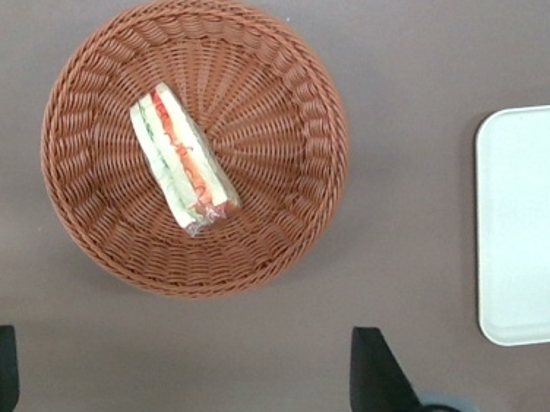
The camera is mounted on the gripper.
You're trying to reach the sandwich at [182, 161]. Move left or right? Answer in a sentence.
Aligning the TCP with the sandwich at [182, 161] requires a shift to the left.
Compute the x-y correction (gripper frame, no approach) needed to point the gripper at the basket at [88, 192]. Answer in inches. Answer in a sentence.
The alignment correction needed for the basket at [88, 192] in the gripper's own frame is 5.1 in left and 2.2 in down.
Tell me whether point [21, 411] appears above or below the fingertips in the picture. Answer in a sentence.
In the picture, point [21, 411] is below the fingertips.
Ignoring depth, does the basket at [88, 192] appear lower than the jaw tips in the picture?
No.
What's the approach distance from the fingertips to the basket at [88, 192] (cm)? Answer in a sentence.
In the pointing direction, the distance still to close between the jaws and the basket at [88, 192] is 41.2 cm.
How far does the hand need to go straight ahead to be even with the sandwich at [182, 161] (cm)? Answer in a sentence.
The forward offset of the sandwich at [182, 161] from the gripper's fingertips along the tool axis is 34.1 cm.
